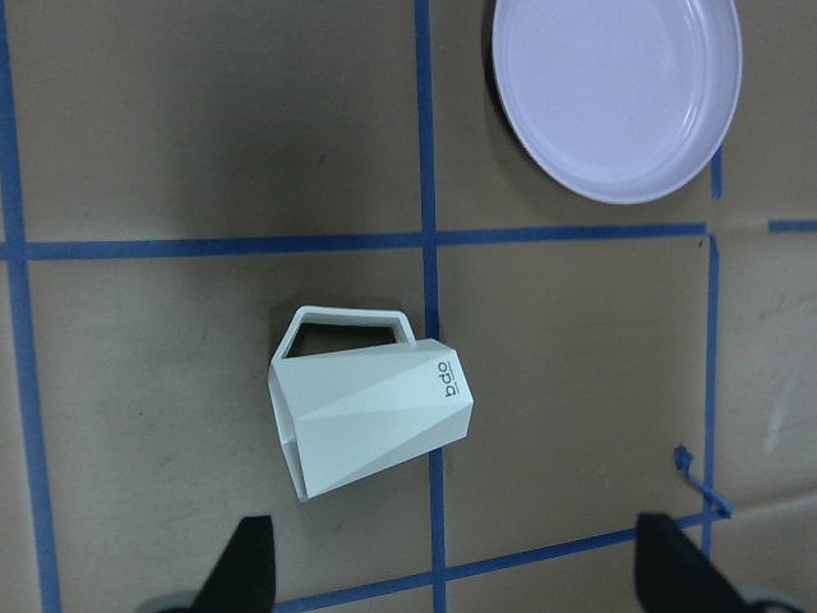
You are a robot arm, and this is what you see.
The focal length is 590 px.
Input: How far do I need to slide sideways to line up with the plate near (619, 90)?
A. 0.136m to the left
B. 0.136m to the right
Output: B. 0.136m to the right
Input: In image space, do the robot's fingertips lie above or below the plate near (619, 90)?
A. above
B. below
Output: B. below
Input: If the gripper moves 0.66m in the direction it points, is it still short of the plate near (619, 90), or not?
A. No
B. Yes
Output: A. No
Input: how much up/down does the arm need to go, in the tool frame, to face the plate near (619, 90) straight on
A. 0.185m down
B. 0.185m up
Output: B. 0.185m up
